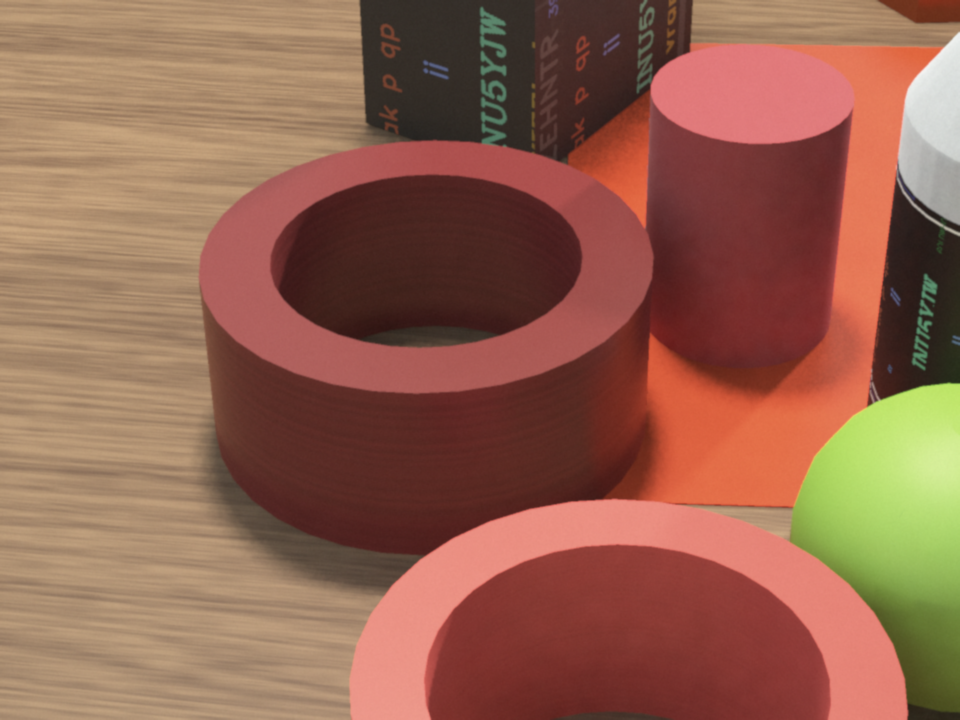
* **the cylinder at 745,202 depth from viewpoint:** 51.5 centimeters
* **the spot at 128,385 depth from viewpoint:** 54.3 centimeters
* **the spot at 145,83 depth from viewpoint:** 67.5 centimeters
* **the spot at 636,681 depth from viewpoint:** 44.1 centimeters
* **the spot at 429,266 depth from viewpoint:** 55.1 centimeters
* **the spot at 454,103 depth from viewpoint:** 62.3 centimeters
